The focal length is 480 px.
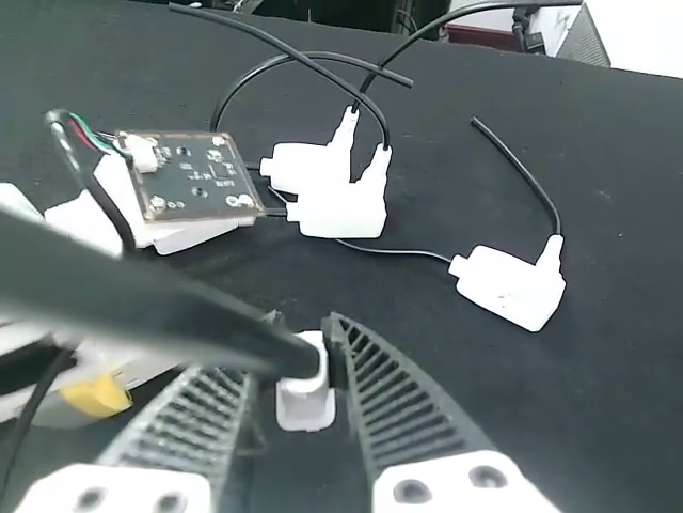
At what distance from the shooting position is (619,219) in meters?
0.30

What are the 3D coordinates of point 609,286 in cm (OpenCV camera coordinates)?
(15.3, 2.1, 27.2)

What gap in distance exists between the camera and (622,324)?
25.9cm

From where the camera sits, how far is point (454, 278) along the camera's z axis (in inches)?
10.72

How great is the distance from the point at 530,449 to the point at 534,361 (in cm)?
4.3

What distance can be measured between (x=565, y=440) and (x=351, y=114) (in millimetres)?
197

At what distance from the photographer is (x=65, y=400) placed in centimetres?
18.1

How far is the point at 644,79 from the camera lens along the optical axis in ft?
1.24

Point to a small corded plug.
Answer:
(306, 404)

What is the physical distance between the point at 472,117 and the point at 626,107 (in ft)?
0.39

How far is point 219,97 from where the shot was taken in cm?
35.2

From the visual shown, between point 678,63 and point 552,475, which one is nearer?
point 552,475

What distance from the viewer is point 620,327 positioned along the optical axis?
0.26 metres

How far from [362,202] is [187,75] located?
0.19 meters

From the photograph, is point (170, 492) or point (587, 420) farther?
point (587, 420)

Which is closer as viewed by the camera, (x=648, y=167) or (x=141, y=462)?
(x=141, y=462)

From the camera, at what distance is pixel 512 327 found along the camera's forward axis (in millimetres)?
256

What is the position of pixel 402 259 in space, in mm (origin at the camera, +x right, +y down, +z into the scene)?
(39, 6, 278)
